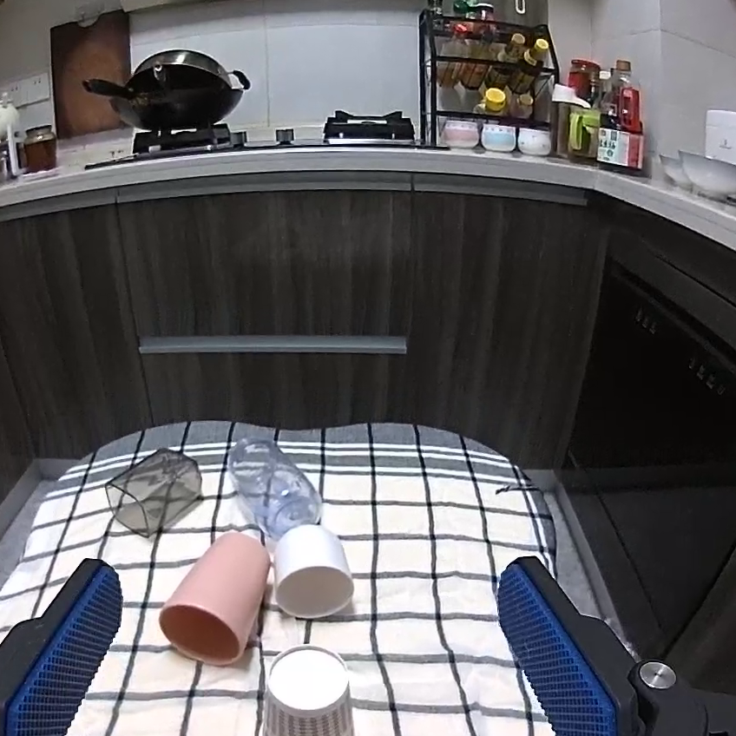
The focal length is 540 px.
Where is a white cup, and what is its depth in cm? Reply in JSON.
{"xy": [315, 571], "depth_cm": 43.9}
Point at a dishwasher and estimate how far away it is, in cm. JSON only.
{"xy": [691, 395], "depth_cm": 65.9}
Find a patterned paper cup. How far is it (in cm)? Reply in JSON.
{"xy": [308, 713], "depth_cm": 29.6}
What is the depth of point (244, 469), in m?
0.636
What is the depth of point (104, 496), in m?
0.621
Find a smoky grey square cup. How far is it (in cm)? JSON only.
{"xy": [155, 489], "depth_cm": 57.2}
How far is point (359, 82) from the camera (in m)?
1.312
